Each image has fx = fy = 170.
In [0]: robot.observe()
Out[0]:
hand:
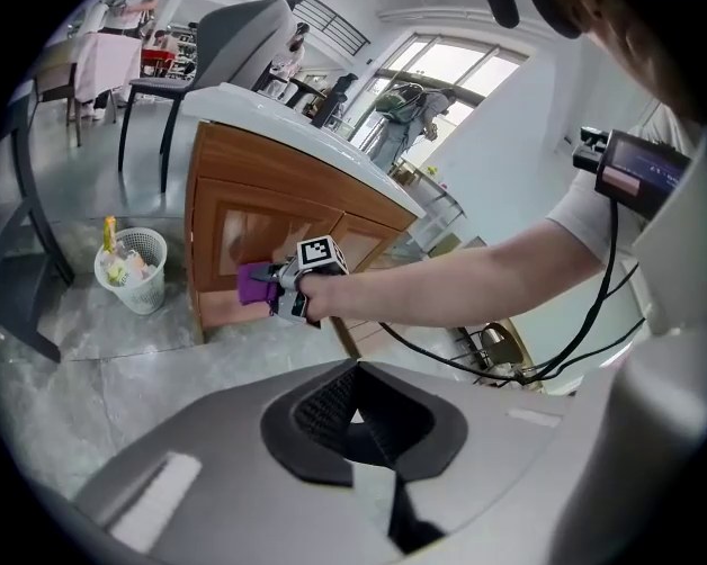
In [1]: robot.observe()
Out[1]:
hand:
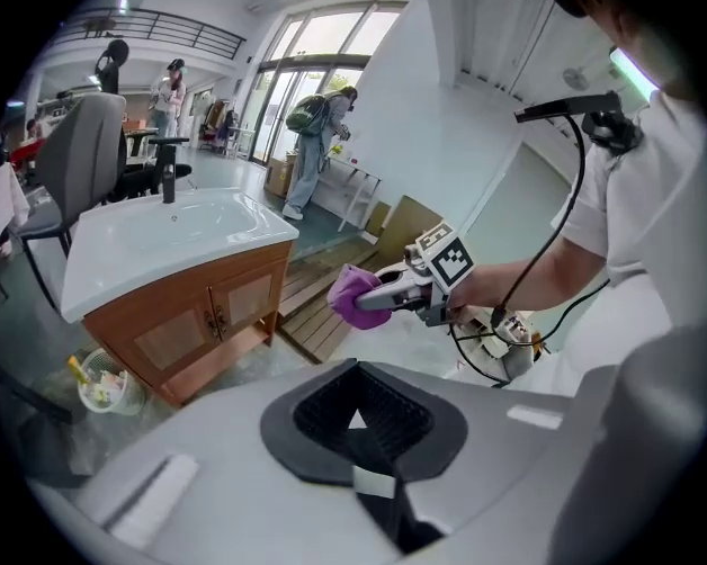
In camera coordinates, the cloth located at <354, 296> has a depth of 27.9 cm.
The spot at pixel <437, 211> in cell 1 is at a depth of 218.3 cm.
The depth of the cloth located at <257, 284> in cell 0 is 33.0 cm.
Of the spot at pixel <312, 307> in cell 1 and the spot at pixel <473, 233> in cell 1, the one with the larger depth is the spot at pixel <473, 233> in cell 1.
